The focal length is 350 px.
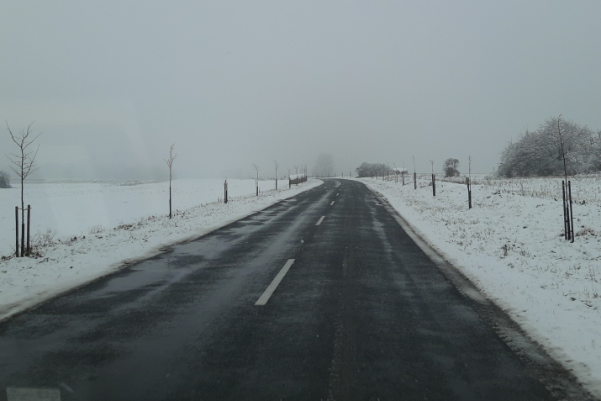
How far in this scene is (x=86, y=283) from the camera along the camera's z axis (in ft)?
21.2

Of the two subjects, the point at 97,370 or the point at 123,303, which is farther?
the point at 123,303

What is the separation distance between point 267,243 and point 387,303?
215 inches

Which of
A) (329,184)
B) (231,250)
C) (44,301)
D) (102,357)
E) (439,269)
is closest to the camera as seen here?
(102,357)

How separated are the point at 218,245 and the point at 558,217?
10797 millimetres

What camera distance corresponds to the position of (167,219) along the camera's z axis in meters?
16.3

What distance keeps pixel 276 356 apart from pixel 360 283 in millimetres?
3041

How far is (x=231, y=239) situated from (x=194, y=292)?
519 centimetres

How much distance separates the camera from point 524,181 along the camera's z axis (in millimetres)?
31883

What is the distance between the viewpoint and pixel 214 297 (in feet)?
18.5

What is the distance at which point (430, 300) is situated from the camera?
5.53m

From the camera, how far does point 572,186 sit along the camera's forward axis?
23.6 m

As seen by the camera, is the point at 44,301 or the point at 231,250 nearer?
the point at 44,301

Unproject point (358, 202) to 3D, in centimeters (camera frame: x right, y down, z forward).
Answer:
(409, 14, 2430)

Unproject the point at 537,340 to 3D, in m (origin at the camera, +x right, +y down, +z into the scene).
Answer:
(2.84, 1.68, 4.11)

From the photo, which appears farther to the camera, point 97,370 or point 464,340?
point 464,340

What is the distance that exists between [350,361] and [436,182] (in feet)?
105

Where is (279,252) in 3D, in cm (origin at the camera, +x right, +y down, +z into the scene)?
(-55, 136, 900)

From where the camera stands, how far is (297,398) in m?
2.94

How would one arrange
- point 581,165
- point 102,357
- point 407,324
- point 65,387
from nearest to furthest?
point 65,387 < point 102,357 < point 407,324 < point 581,165

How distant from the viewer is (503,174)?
171 ft

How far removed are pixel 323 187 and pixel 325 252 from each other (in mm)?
37807

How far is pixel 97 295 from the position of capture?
5784mm
